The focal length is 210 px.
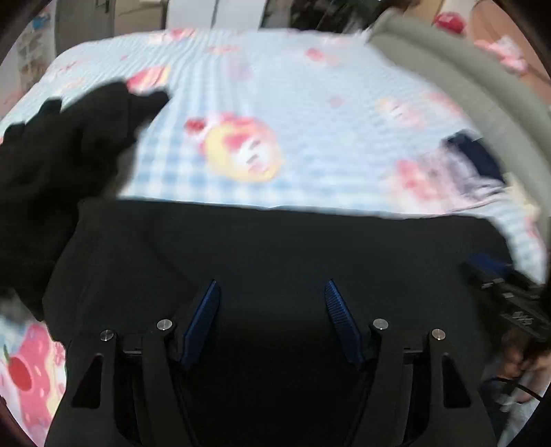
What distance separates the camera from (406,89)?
0.527m

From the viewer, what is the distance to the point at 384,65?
24.25 inches

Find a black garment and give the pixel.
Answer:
[276,247]

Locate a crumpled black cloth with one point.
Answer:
[58, 155]

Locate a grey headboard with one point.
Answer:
(447,75)

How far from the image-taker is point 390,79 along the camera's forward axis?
548mm

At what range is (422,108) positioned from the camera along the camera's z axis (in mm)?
476
